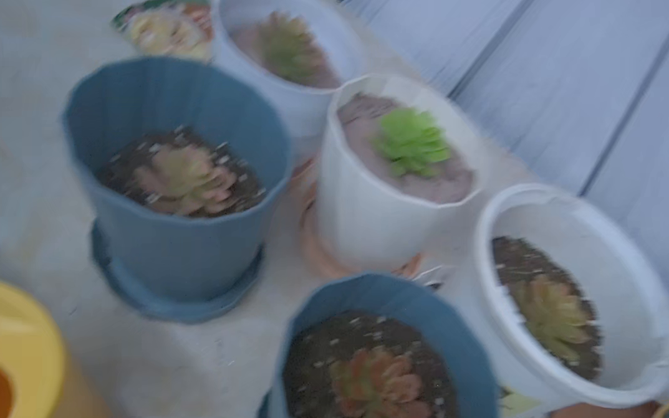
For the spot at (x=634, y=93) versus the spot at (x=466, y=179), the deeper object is the spot at (x=634, y=93).
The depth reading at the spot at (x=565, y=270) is 14 inches.
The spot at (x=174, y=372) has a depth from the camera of 12 inches.
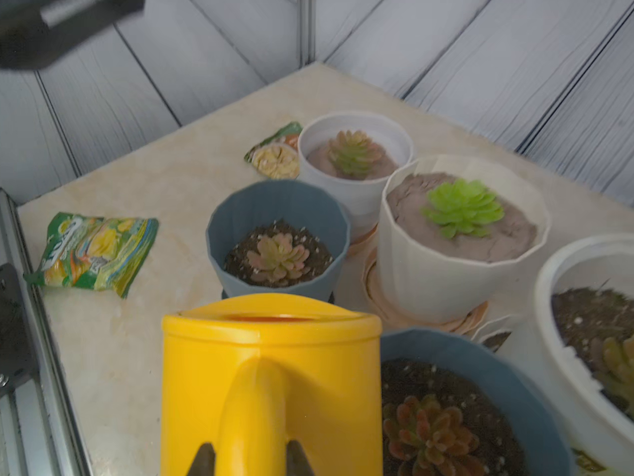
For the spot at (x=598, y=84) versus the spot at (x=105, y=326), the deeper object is the spot at (x=598, y=84).
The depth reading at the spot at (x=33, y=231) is 19 inches.
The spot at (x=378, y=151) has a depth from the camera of 16 inches.
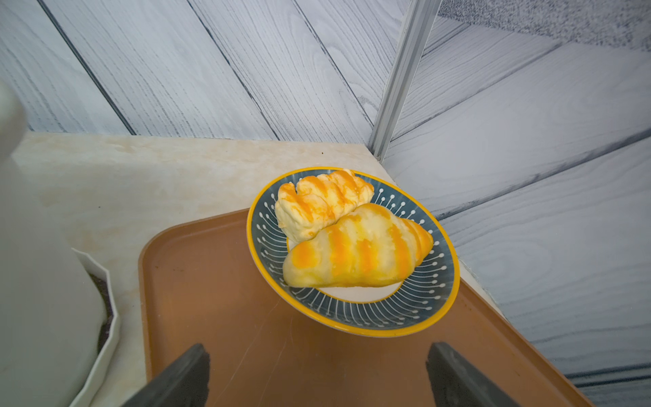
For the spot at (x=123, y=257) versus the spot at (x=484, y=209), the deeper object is the spot at (x=484, y=209).
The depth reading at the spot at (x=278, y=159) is 15 inches.
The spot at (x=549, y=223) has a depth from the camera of 10 inches.
